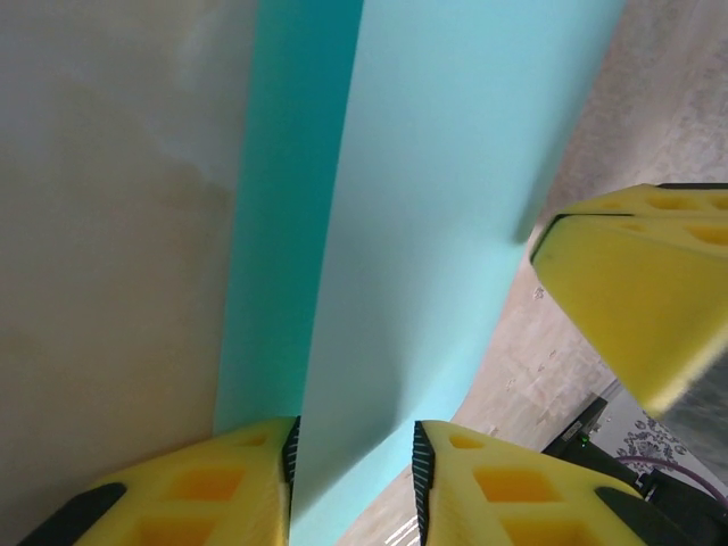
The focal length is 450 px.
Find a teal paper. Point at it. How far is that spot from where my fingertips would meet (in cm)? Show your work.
Where the fingertips would meet: at (360, 440), depth ≈ 9.4 cm
Teal paper: at (304, 39), depth ≈ 5.5 cm
Ahead = object depth - fingertip depth = 5.5 - 9.4 = -3.9 cm
Right of the fingertips ≈ -0.7 cm
Down from the fingertips ≈ -6.4 cm
Straight-line distance = √(ahead² + right² + down²) = √((-3.9)² + (-0.7)² + (-6.4)²) = 7.5 cm
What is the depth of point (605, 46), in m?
0.115
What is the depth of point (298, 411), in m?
0.088
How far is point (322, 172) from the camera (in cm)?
6.4
